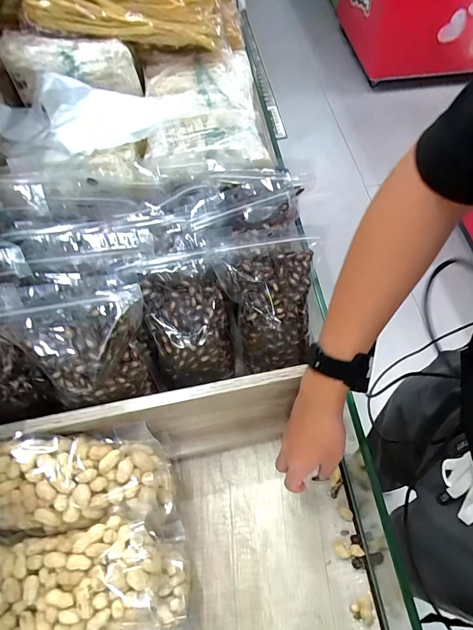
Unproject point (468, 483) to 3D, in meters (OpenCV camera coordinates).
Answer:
(0.246, 0.178, 0.351)

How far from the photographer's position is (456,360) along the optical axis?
0.464m

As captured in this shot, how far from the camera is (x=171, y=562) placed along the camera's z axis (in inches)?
16.09

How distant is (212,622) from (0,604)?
0.216 meters

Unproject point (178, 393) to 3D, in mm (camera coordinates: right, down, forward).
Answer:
(-62, 95, 448)

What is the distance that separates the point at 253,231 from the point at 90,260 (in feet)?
0.662

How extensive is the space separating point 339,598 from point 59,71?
87.8 cm

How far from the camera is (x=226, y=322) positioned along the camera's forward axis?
1.712ft

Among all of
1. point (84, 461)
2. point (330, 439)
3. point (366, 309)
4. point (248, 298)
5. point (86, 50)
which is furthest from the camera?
point (86, 50)

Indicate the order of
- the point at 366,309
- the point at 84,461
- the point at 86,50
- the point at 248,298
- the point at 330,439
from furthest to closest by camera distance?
the point at 86,50 → the point at 248,298 → the point at 84,461 → the point at 330,439 → the point at 366,309

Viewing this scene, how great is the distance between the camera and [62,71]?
2.298ft

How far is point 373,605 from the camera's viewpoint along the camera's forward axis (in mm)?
403

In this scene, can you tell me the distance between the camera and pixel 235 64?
77.4 centimetres

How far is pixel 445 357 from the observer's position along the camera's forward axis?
0.492 meters

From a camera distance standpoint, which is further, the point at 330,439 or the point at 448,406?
the point at 448,406

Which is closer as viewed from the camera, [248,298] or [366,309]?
[366,309]

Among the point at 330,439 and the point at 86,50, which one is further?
the point at 86,50

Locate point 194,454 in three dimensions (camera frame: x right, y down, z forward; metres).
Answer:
(-0.054, 0.198, 0.525)

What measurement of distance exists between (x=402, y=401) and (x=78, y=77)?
0.758 meters

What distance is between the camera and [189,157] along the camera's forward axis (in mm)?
571

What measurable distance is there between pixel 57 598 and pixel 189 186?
484mm

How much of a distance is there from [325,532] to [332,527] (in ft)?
0.037

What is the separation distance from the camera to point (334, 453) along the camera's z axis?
38.5 centimetres
